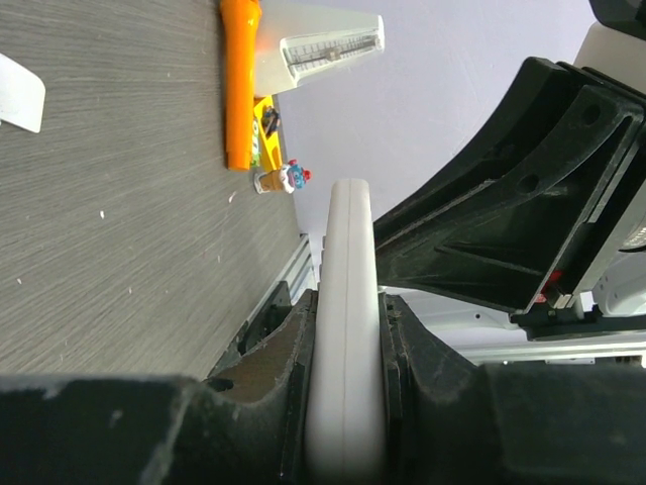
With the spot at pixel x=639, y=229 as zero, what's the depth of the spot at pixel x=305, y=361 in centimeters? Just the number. -8
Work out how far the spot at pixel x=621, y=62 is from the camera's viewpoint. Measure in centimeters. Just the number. 16
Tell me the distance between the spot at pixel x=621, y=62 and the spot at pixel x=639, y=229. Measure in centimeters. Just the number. 7
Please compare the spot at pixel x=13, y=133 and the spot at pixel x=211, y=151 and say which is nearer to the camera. spot at pixel x=13, y=133
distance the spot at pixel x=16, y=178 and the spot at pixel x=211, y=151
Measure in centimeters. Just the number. 26
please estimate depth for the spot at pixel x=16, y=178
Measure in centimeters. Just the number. 26
